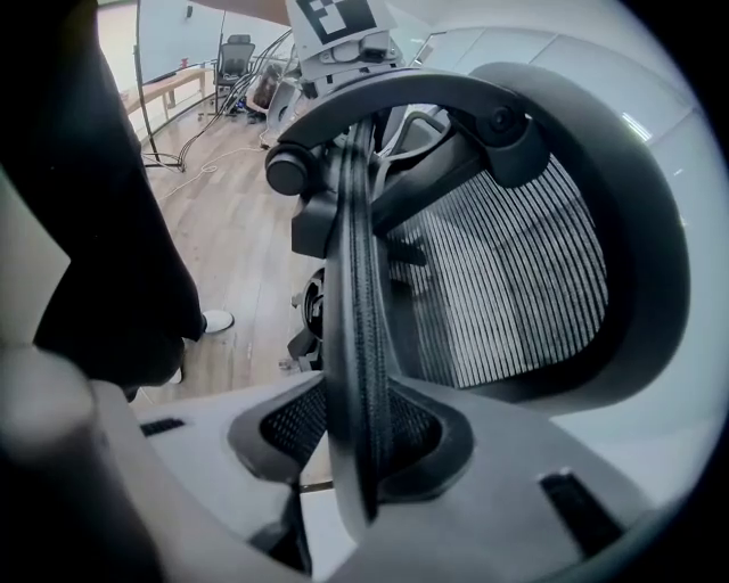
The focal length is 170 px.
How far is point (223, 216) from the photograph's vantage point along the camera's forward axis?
1.020 m

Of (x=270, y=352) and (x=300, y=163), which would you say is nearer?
(x=300, y=163)

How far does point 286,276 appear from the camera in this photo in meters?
1.054

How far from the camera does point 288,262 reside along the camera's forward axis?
1.092 metres

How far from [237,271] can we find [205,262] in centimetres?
24.6

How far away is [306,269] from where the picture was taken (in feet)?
3.674

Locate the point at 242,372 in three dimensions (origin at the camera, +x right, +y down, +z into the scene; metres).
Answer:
(-0.650, 0.447, 0.758)

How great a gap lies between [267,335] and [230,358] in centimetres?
24.2

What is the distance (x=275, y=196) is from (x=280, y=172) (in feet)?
4.795

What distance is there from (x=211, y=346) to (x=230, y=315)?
0.683ft

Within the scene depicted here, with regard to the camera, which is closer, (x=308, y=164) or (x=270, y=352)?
(x=308, y=164)

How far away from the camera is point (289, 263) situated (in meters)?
1.092

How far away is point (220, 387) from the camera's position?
0.682 meters

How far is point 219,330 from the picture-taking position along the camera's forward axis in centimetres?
78.3

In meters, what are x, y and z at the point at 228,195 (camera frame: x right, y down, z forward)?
(-1.096, -0.768, 1.081)

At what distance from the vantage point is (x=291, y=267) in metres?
1.087

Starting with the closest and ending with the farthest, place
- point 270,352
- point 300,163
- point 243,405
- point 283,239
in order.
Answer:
point 243,405 → point 300,163 → point 270,352 → point 283,239

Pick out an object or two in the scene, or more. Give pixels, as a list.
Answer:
- backrest (501, 286)
